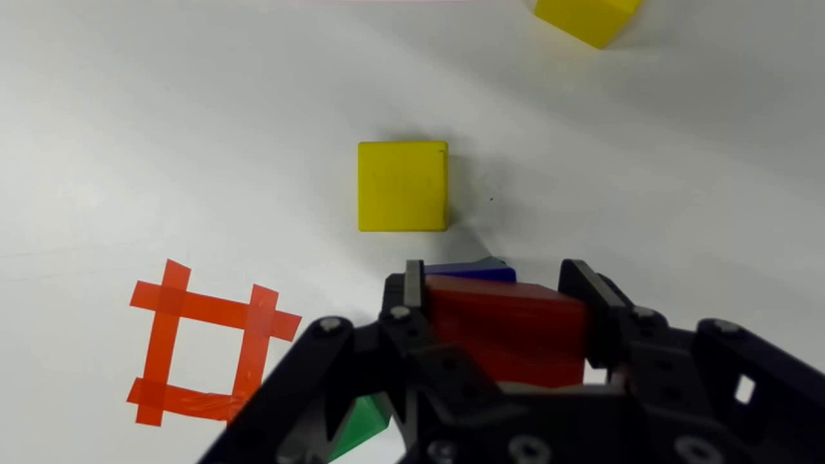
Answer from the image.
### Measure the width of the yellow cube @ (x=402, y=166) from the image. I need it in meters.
Roughly 0.048 meters.

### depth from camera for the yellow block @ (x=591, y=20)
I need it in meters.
Roughly 0.254 meters.

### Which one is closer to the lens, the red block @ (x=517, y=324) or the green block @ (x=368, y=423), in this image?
The red block.

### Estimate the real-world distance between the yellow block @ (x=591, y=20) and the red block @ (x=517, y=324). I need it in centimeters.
Roughly 20.1 centimeters.

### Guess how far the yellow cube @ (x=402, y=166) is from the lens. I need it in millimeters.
Roughly 239 millimeters.

